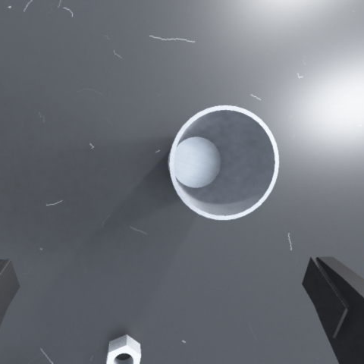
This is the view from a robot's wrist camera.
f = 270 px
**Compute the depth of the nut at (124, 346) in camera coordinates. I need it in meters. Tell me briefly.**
In camera coordinates, the nut at (124, 346) has a depth of 0.267 m.

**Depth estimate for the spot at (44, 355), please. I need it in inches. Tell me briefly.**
The distance from the camera to the spot at (44, 355) is 10.6 in.

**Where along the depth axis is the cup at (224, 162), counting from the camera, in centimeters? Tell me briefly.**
From the lens, the cup at (224, 162) is about 27.9 cm away.

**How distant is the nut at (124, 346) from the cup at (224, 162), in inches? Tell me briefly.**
The estimated distance from the nut at (124, 346) to the cup at (224, 162) is 8.2 in.

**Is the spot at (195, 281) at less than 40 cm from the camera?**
Yes

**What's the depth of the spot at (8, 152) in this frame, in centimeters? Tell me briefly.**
Looking through the camera, the spot at (8, 152) is about 24.7 cm away.

